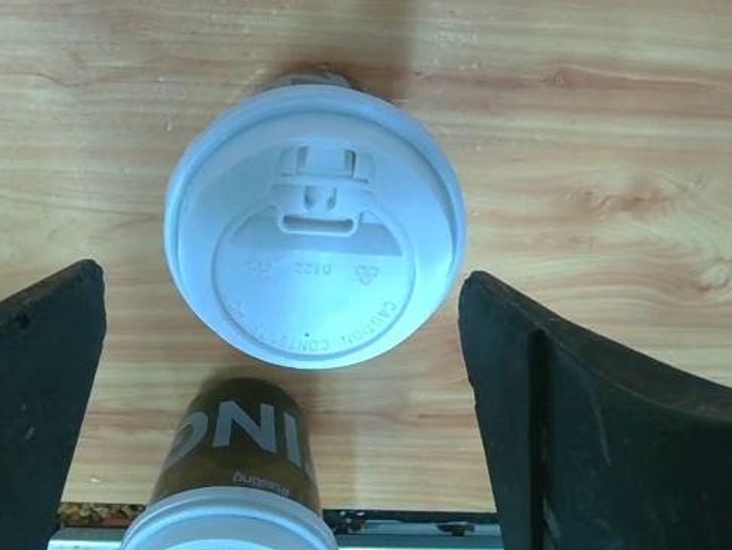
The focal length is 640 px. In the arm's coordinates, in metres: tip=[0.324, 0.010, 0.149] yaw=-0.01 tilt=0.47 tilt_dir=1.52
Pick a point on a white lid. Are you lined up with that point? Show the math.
White lid: pixel (315, 224)
Going straight down, the gripper lands at: (283, 217)
Offset right in the picture: about 0.008 m
Offset up in the picture: about -0.003 m
Picture right, in the arm's axes = (cos(yaw), sin(yaw)) = (cos(-0.01), sin(-0.01)) = (1.000, -0.010)
Picture up, in the arm's axes = (-sin(yaw), cos(yaw)) = (0.010, 1.000)
Move = offset right * picture right + offset up * picture up = 0.008 * (1.000, -0.010) + (-0.003) * (0.010, 1.000) = (0.008, -0.003) m
Target = tip + move = (0.324, 0.010) + (0.008, -0.003) = (0.332, 0.007) m
Distance to move = sqrt(0.008^2 + (-0.003)^2) = 0.009 m
Lined up (within 0.02 m)? 0.009 < 0.02, so yes
